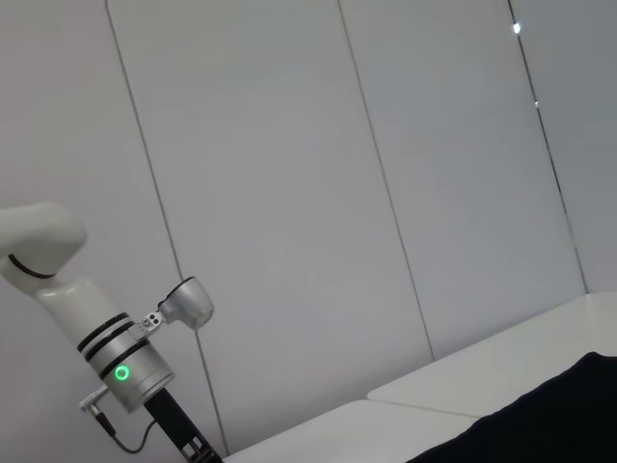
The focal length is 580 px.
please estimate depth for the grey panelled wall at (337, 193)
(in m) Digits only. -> 0.995
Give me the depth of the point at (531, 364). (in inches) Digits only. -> 32.7
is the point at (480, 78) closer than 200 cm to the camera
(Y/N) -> Y
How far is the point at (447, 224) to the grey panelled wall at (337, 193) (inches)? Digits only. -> 9.0
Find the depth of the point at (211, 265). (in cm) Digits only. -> 88.5
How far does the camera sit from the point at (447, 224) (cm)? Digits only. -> 108.1
